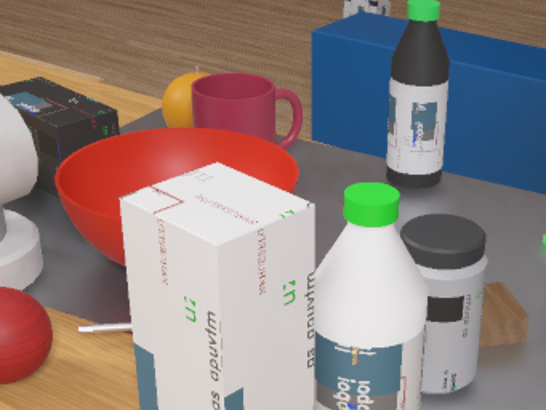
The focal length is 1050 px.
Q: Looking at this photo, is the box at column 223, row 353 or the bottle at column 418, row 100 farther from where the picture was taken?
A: The bottle.
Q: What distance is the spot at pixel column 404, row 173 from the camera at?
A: About 1033 millimetres.
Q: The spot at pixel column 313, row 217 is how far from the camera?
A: About 533 millimetres.
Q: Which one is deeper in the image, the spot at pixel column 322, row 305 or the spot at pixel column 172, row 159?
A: The spot at pixel column 172, row 159.
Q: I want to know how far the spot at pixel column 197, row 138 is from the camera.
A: About 970 millimetres.
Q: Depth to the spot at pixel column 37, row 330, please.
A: About 721 millimetres.
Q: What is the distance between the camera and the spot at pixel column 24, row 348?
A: About 714 millimetres.
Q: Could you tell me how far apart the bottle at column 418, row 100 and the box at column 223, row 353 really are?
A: About 535 millimetres.
